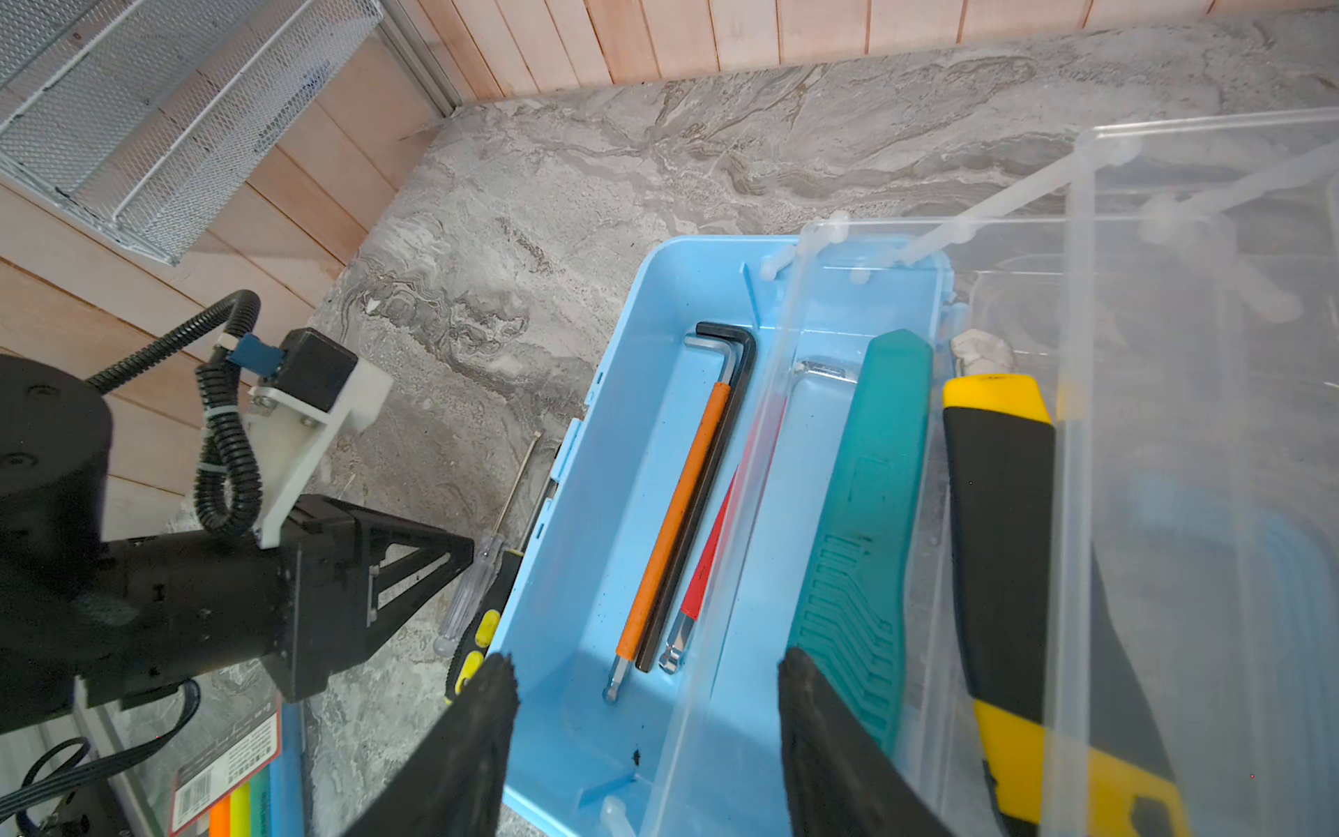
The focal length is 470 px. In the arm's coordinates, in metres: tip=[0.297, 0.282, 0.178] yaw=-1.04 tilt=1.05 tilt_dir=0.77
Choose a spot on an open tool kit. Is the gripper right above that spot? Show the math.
Open tool kit: pixel (623, 405)
Spot straight below the gripper: (761, 690)
Offset right in the image: about -0.052 m
Offset up in the image: about 0.134 m
Image right, in the arm's axes = (cos(yaw), sin(yaw)) = (cos(-1.04), sin(-1.04)) = (0.506, -0.862)
Image up, in the arm's axes = (-sin(yaw), cos(yaw)) = (0.862, 0.506)
Move = offset right * image right + offset up * image up = -0.052 * (0.506, -0.862) + 0.134 * (0.862, 0.506) = (0.089, 0.113) m
Target = tip + move = (0.297, 0.282) + (0.089, 0.113) = (0.386, 0.395) m
Length of the move = sqrt(0.089^2 + 0.113^2) = 0.144 m
Lined up (within 0.02 m)? 0.144 >= 0.02, so no
